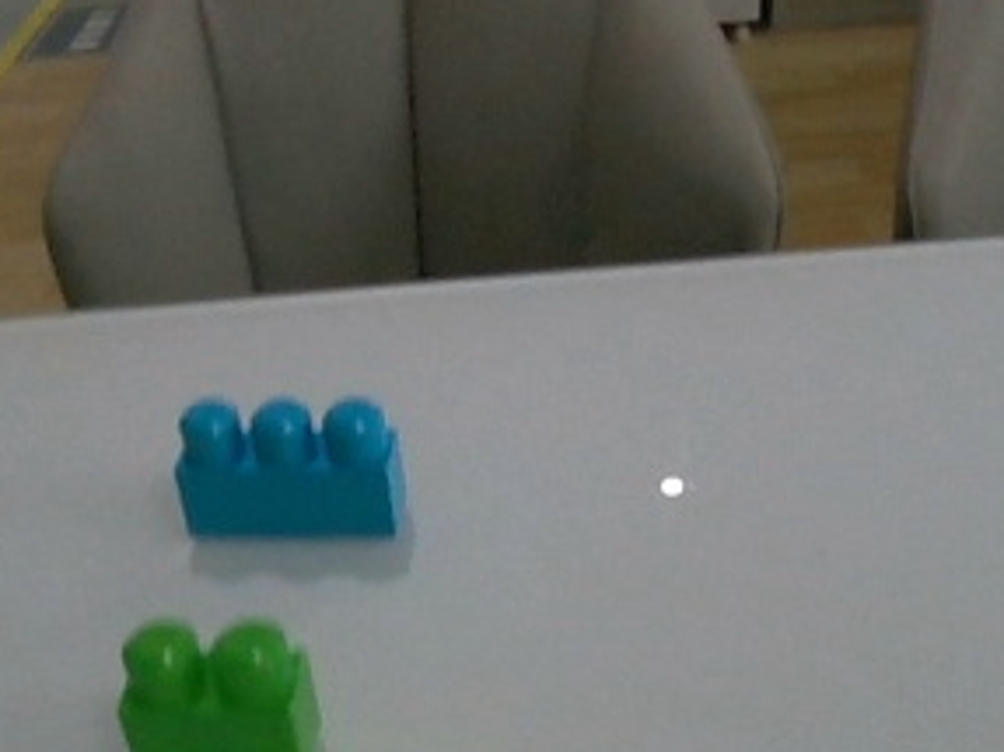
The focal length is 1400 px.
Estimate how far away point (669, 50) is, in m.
0.926
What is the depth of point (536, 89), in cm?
96.2
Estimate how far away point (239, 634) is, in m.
0.482
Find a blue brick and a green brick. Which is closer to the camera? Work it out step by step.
Blue brick: pixel (274, 477), depth ≈ 59.7 cm
Green brick: pixel (225, 715), depth ≈ 47.8 cm
Depths: 47.8 < 59.7
Closer: green brick
